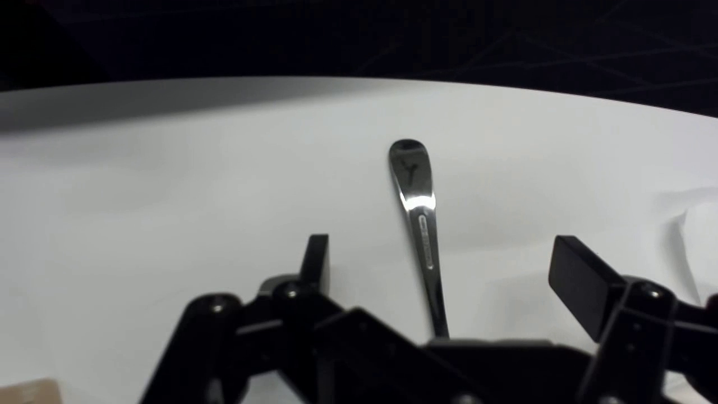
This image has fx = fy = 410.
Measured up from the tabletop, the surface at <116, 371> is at 0 millimeters.
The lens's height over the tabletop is 184 millimeters.
